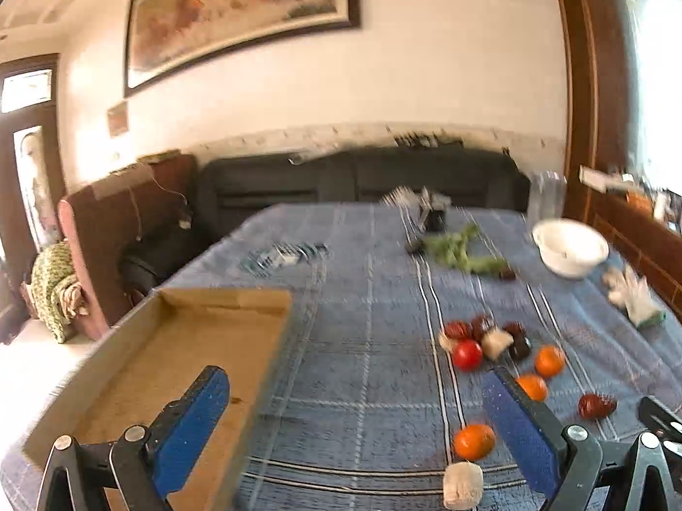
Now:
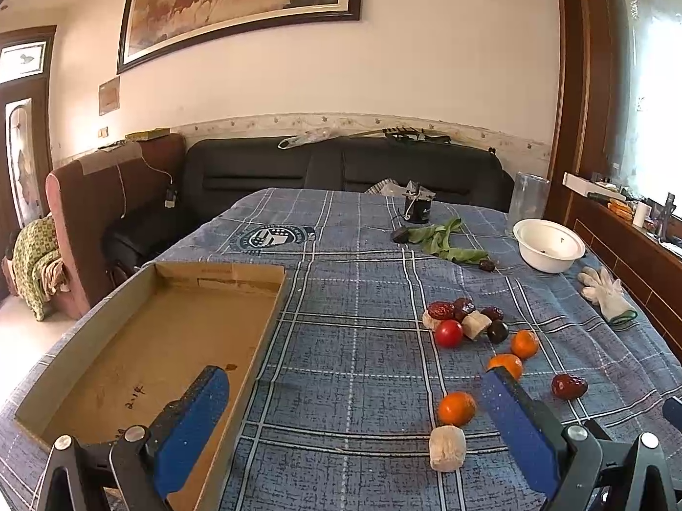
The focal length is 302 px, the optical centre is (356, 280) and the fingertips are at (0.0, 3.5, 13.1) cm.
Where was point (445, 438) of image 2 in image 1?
[460, 477]
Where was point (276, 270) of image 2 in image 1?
[281, 293]
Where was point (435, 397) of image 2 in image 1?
[452, 428]
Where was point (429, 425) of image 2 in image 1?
[444, 460]
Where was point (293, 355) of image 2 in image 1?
[301, 387]
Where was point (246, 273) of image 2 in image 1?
[251, 298]
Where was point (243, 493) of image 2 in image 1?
out of view
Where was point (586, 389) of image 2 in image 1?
[616, 406]
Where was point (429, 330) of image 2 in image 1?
[447, 352]
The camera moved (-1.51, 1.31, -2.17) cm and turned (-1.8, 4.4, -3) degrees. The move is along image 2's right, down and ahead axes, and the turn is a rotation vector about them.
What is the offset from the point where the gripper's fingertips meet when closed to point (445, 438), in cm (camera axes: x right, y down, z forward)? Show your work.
Same point in image 1: (460, 477)
Lens distortion: too large to triangulate
Depth by eye ≈ 18.8 cm
Right of the camera ≈ 6.4 cm
Down from the camera ≈ 11.4 cm
From the fingertips = (right, down, depth) − fingertips = (6.4, 11.4, 18.8) − (0.0, 3.5, 13.1) = (6.4, 7.9, 5.7) cm
Between the fingers? no
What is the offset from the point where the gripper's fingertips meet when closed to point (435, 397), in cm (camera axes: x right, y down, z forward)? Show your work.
Same point in image 1: (452, 428)
Lens distortion: too large to triangulate
Depth by eye ≈ 24.7 cm
Right of the camera ≈ 7.0 cm
Down from the camera ≈ 10.4 cm
From the fingertips = (right, down, depth) − fingertips = (7.0, 10.4, 24.7) − (0.0, 3.5, 13.1) = (7.0, 6.9, 11.6) cm
Between the fingers? no
